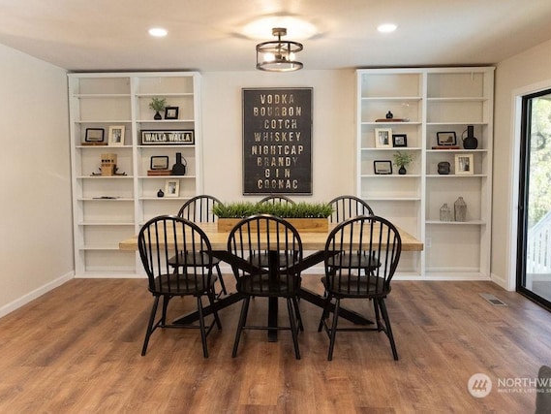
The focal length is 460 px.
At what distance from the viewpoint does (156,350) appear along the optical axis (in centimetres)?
326

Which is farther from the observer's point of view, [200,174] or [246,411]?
[200,174]

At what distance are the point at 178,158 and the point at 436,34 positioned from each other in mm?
3055

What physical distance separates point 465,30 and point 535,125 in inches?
53.9

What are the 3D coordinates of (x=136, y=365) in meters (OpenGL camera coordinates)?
(-0.92, -1.04, -3.03)

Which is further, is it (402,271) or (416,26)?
(402,271)

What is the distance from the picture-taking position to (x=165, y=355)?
3.18m

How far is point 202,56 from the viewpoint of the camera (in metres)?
4.65

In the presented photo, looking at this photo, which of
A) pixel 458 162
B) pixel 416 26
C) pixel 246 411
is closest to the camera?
pixel 246 411

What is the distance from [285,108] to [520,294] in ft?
10.5

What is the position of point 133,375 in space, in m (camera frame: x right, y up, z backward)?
(-0.89, -1.06, -2.88)

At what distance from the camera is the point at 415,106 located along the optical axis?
5.32 metres

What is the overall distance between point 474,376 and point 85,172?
468 centimetres

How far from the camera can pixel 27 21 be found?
343cm

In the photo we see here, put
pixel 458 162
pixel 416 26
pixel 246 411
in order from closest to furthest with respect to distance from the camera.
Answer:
pixel 246 411
pixel 416 26
pixel 458 162

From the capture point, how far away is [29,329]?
12.2 ft

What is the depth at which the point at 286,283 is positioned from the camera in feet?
10.5

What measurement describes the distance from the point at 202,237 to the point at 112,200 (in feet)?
9.27

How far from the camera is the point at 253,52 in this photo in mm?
4493

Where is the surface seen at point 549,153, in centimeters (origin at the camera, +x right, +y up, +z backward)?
(251, 49, -419)

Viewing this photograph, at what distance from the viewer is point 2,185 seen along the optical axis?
161 inches

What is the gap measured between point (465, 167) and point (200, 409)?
161 inches

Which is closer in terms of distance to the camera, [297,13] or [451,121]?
[297,13]
